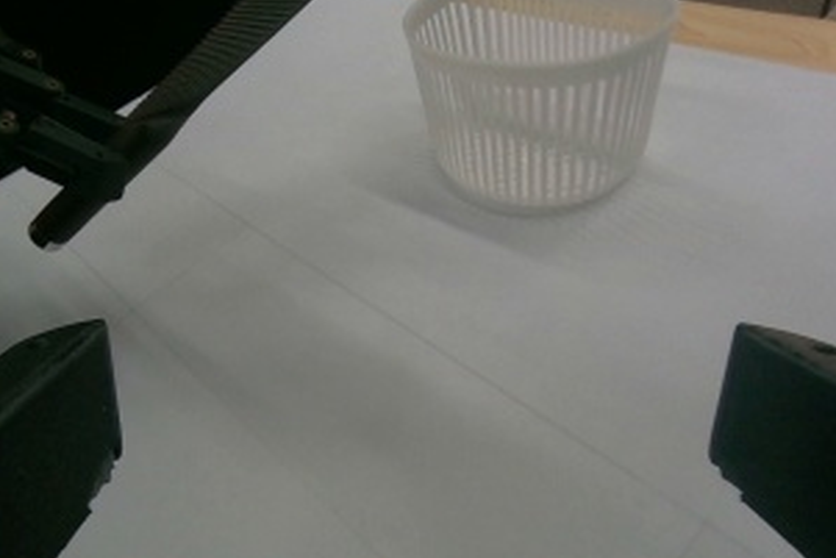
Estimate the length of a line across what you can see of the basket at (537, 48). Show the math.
True span ~ 11.7 cm
Opposite edges: (423, 95), (654, 95)
Span in the image = 654 - 423 = 231 px
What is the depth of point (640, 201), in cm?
33.4
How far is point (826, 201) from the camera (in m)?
0.30
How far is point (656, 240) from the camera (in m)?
0.32
